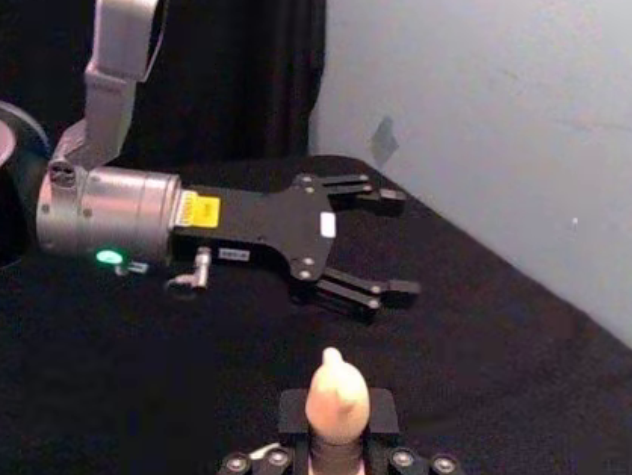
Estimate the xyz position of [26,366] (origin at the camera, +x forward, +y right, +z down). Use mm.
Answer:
(421, -206, 92)

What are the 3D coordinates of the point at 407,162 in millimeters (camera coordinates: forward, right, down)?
(779, 119, -98)

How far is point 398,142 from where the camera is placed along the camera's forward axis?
791 mm

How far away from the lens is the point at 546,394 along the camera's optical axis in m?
0.441

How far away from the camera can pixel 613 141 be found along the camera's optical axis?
1.626 feet

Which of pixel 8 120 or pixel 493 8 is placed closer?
pixel 8 120

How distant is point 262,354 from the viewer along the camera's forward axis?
0.461 meters

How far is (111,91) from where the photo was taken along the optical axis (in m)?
0.271

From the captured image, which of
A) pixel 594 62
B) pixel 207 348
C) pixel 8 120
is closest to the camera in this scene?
pixel 8 120

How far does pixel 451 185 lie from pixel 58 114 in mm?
585

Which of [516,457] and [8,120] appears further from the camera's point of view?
[516,457]

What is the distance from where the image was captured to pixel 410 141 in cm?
76.5

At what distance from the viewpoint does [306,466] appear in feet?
0.451

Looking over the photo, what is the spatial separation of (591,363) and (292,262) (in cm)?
27.9

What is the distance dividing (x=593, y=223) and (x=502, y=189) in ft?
0.379

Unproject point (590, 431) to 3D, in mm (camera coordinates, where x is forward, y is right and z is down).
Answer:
(410, 187, 132)

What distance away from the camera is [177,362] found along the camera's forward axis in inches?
17.43

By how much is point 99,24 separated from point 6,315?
1.042 ft

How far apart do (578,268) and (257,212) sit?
33.6 centimetres

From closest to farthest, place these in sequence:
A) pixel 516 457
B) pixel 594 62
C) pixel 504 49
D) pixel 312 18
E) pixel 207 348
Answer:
pixel 516 457 → pixel 207 348 → pixel 594 62 → pixel 504 49 → pixel 312 18

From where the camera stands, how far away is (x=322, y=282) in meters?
0.342

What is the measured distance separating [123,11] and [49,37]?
0.690 meters

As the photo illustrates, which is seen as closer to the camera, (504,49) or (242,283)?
(242,283)
